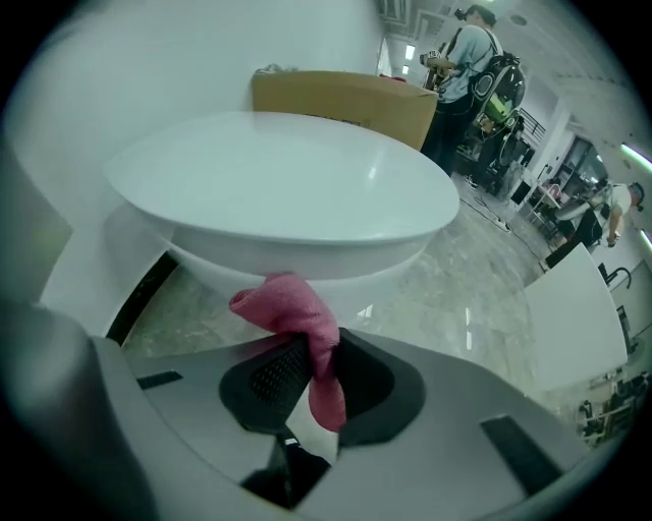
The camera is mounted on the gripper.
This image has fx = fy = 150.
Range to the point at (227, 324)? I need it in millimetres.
449
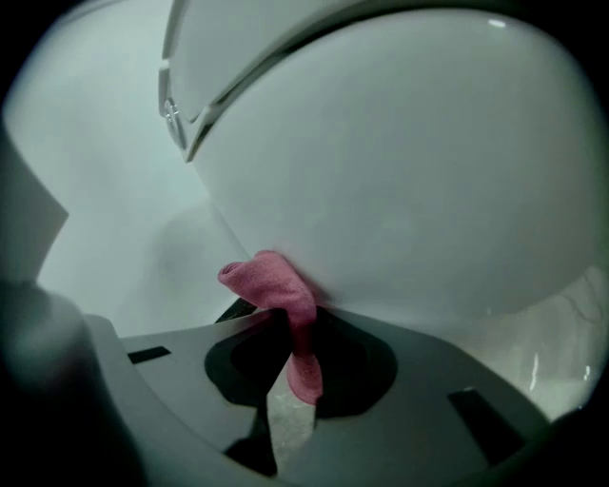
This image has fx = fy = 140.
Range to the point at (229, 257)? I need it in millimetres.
350
